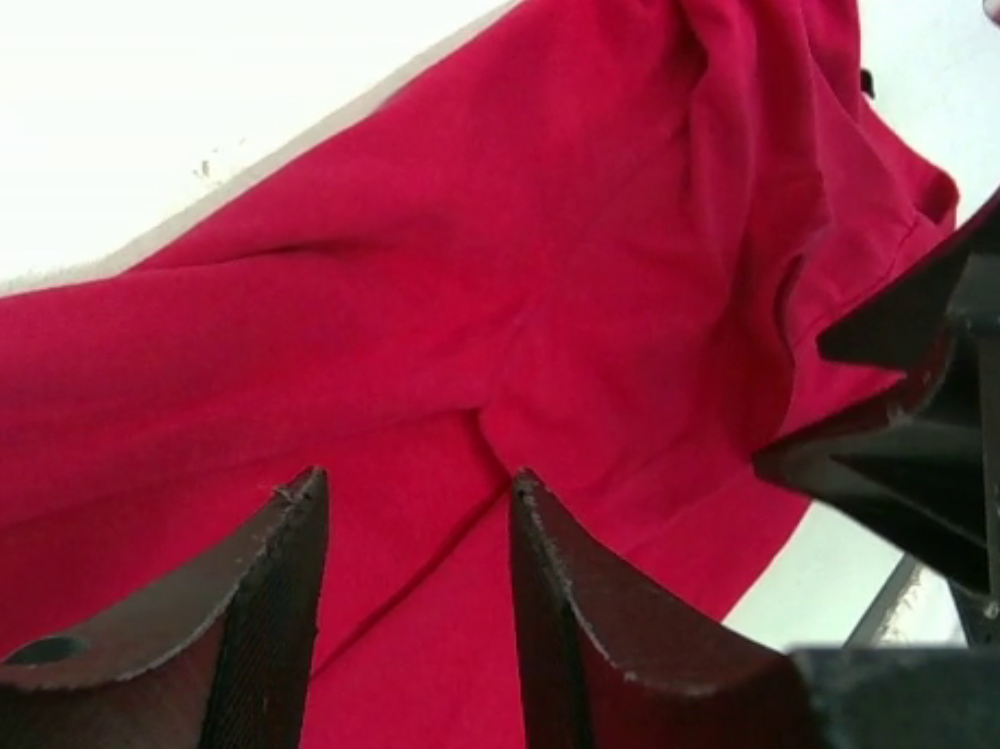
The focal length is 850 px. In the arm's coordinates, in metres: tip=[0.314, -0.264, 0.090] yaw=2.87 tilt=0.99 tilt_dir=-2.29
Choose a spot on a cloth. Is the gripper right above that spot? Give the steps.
Cloth: pixel (569, 264)
Where the gripper would land: (246, 485)
Gap right in the picture ≈ 0.093 m
Gap up in the picture ≈ 0.062 m
Picture right, in the arm's axes = (cos(yaw), sin(yaw)) = (cos(2.87), sin(2.87)) = (-0.963, 0.268)
Picture up, in the arm's axes = (-sin(yaw), cos(yaw)) = (-0.268, -0.963)
Move = gap right × picture right + gap up × picture up = 0.093 × (-0.963, 0.268) + 0.062 × (-0.268, -0.963) = (-0.106, -0.035) m
Target = tip + move = (0.314, -0.264) + (-0.106, -0.035) = (0.208, -0.299) m
Length of the move = √((-0.106)² + (-0.035)²) = 0.112 m
Lined up (within 0.02 m)? 0.112 ≥ 0.02, so no
